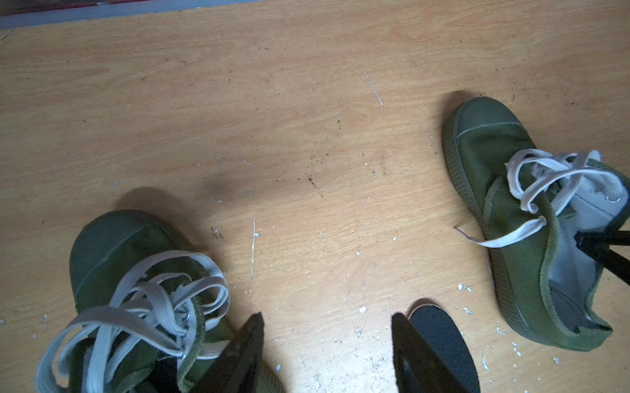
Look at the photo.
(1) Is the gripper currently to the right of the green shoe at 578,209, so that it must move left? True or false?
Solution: false
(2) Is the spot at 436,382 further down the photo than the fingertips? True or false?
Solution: True.
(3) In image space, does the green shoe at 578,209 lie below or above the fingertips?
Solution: Above.
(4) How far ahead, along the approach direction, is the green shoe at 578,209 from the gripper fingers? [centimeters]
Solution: About 12.7 cm.
